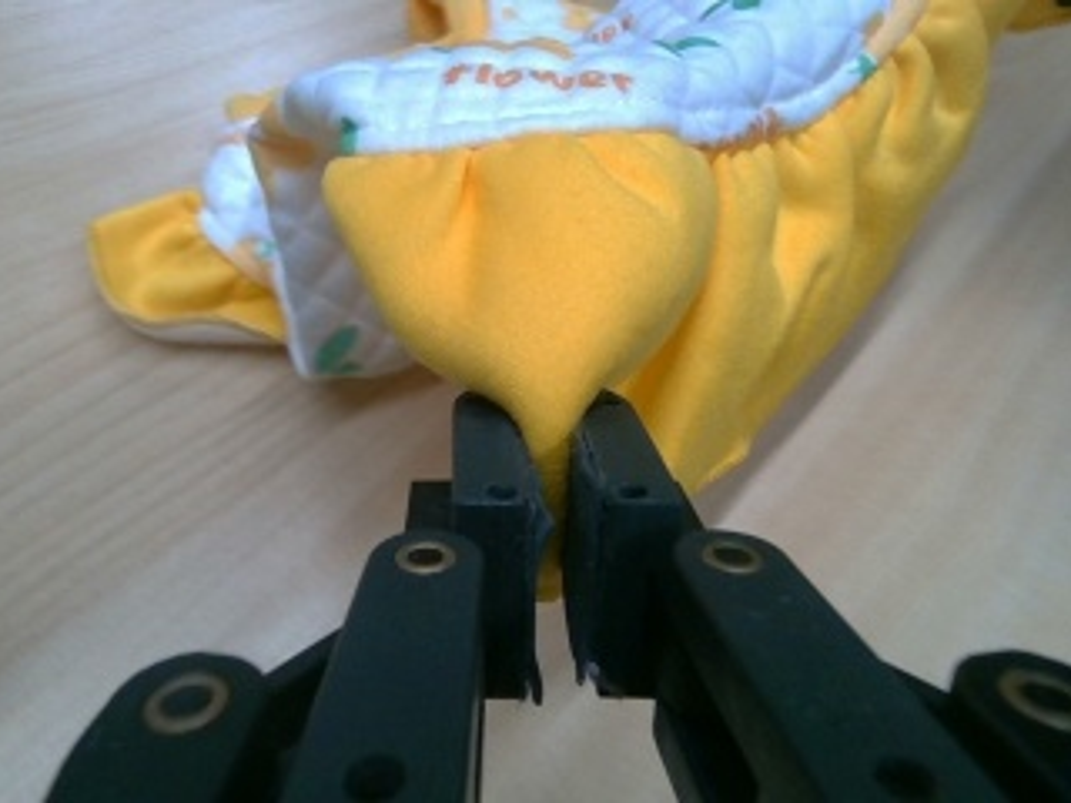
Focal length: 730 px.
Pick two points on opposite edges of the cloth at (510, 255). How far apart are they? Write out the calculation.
Physical size ≈ 21.6 cm
Edges: (95, 255), (895, 255)
Size in the image = 895 - 95 = 800 px
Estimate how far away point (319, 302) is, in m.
0.17
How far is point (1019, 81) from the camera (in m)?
0.33
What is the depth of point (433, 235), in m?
0.11
